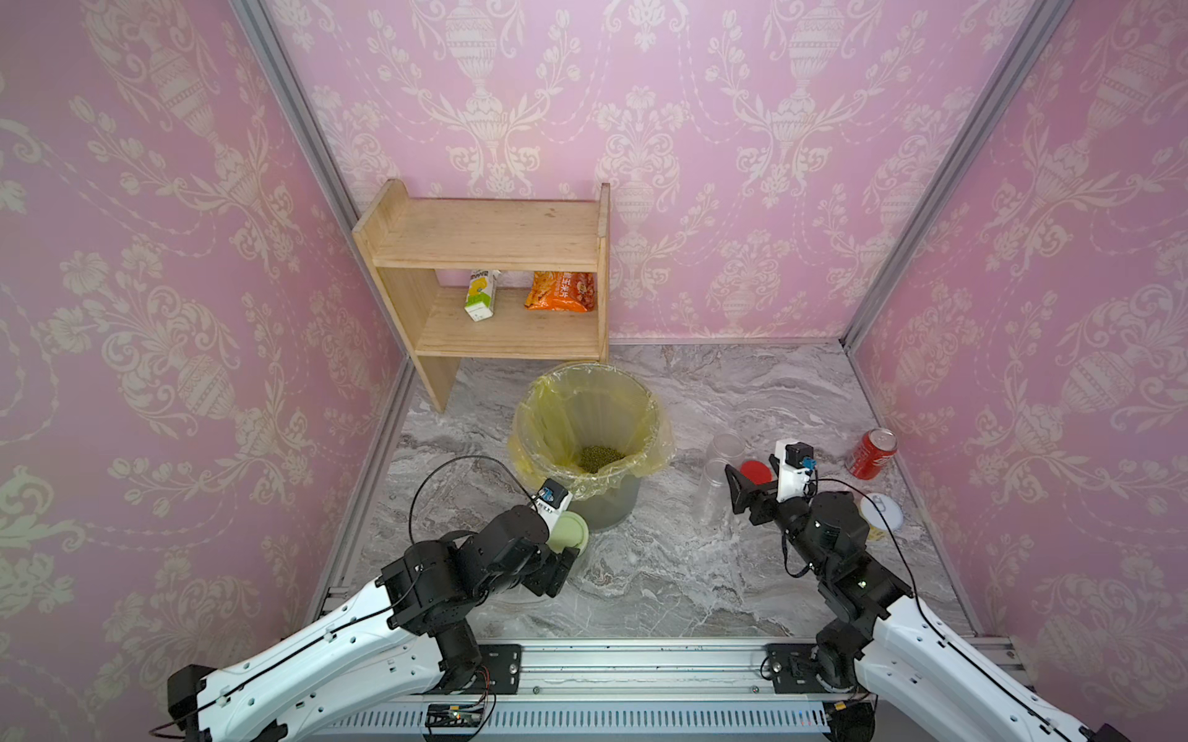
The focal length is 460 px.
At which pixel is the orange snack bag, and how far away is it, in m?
(550, 291), 0.966 m
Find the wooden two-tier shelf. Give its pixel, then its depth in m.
(464, 279), 0.990 m
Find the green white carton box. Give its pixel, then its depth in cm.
(479, 304), 94.3 cm
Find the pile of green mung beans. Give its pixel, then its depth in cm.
(589, 456), 98.5 cm
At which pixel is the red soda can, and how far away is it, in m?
(875, 447), 0.900 m
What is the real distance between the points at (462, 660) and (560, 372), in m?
0.460
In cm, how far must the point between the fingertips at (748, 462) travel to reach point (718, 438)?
11.5
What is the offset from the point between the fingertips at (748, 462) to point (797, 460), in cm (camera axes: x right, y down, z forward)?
2.6, -2.6, -14.1
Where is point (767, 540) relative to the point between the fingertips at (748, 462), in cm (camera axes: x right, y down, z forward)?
6.8, 16.8, 9.9
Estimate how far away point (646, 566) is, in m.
0.863
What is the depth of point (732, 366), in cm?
117.8
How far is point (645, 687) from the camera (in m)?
0.740
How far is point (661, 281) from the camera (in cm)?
111.1
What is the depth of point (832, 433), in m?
1.051
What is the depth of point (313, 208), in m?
0.878
